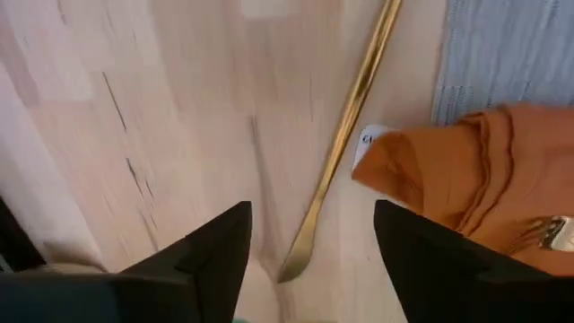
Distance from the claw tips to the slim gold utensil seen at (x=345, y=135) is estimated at 58 millimetres.
